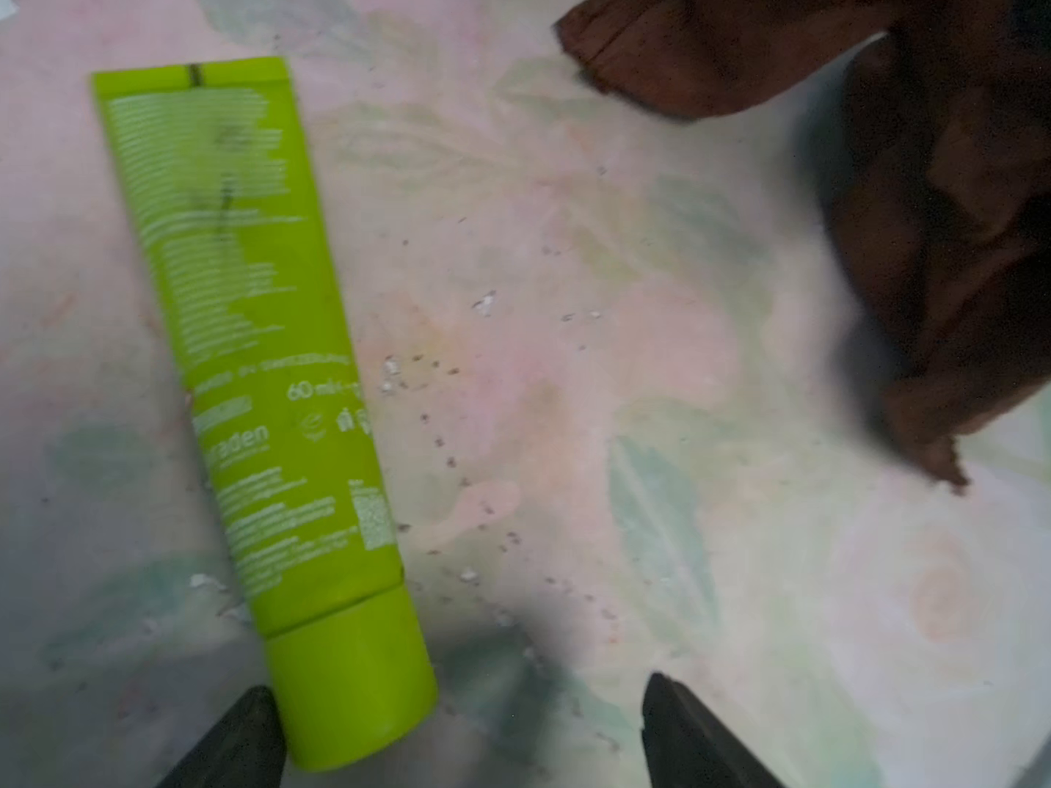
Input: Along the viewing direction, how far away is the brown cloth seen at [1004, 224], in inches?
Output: 4.3 in
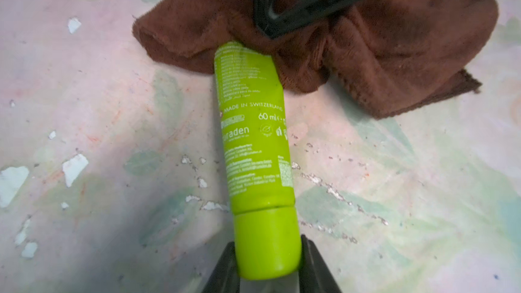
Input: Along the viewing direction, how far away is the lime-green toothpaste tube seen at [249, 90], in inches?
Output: 3.8 in
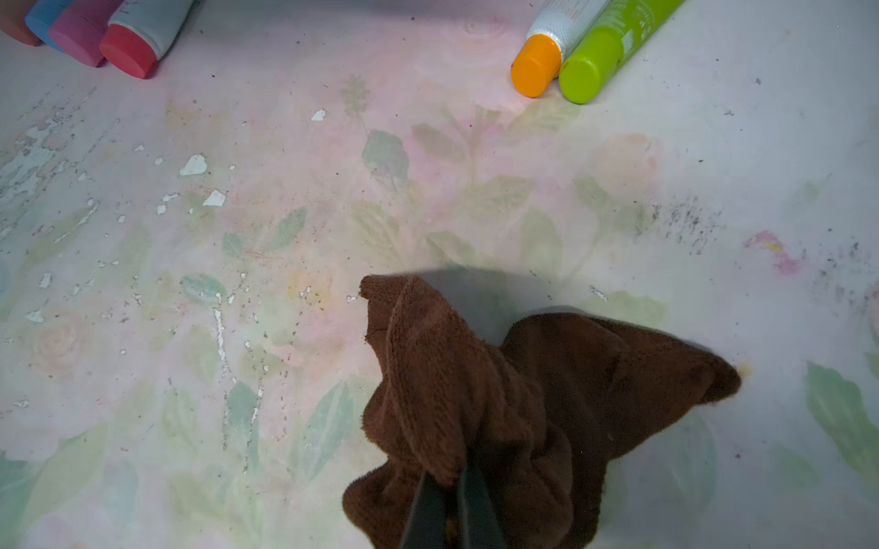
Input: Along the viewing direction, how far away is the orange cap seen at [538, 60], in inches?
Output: 7.8 in
